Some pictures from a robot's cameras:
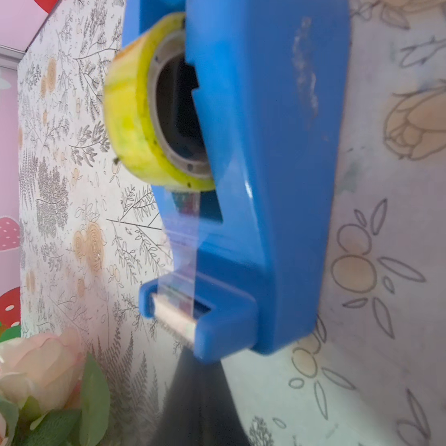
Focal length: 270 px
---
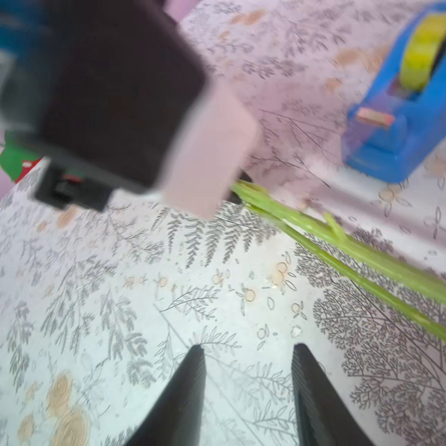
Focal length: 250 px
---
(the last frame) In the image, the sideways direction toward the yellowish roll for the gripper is right.
